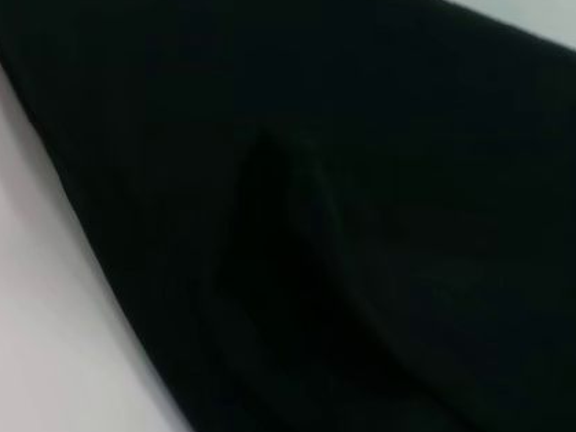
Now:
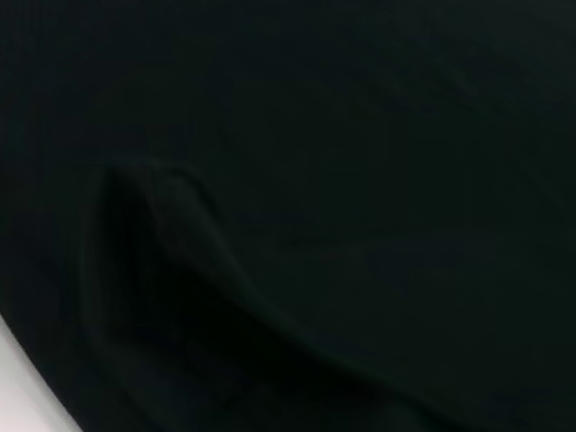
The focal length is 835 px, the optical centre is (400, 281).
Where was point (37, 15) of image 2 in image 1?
[151, 17]
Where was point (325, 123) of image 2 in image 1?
[390, 154]
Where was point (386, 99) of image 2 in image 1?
[445, 144]
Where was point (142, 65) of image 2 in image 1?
[236, 76]
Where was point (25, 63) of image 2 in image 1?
[137, 56]
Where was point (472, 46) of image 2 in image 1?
[524, 111]
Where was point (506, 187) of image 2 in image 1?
[545, 241]
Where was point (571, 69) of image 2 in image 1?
out of view
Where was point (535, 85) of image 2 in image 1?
out of view
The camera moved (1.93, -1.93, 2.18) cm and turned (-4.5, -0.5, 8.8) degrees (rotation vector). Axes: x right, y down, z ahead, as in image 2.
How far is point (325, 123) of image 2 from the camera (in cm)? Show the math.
Match in image 1: (390, 154)
Lens distortion: small
Without the rotation = (390, 154) rotated by (4.5, 0.5, -8.8) degrees = (372, 89)
Shift in x = 372 - 325 = 47 px
Pixels from centre = 372 - 400 = -28 px
Depth = (focal length * move right - pixels from centre * move ahead) / shift = (835 * 1.93 - (-28) * 2.18) / 47 = (1611.55 - (-61.04)) / 47 = 1672.59 / 47 = 35.6 cm
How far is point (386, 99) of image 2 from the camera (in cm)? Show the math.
Match in image 1: (445, 144)
Lens distortion: small
Without the rotation = (445, 144) rotated by (4.5, 0.5, -8.8) degrees = (426, 70)
Shift in x = 426 - 386 = 40 px
Pixels from centre = 426 - 400 = 26 px
Depth = (focal length * move right - pixels from centre * move ahead) / shift = (835 * 1.93 - 26 * 2.18) / 40 = (1611.55 - 56.68) / 40 = 1554.87 / 40 = 38.9 cm
